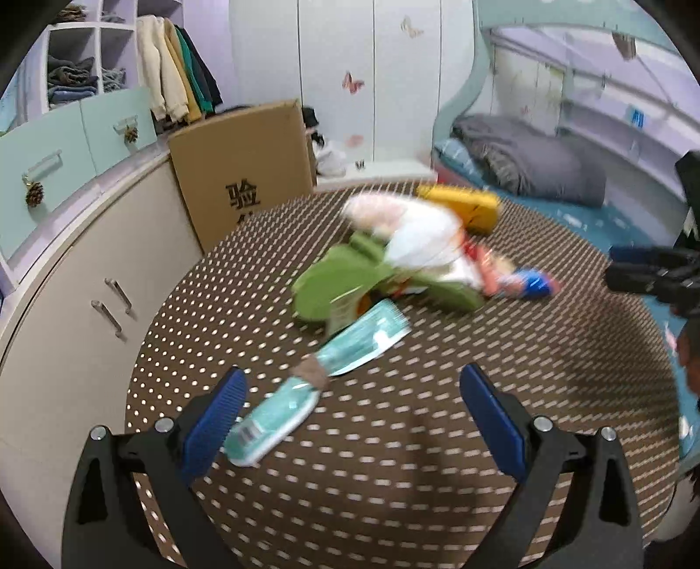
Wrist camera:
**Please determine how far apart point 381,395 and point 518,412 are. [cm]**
10

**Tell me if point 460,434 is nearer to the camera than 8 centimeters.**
No.

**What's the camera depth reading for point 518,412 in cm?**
7

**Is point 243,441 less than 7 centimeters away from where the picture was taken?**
No.

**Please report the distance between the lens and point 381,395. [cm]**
16

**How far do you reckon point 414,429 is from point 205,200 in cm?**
93

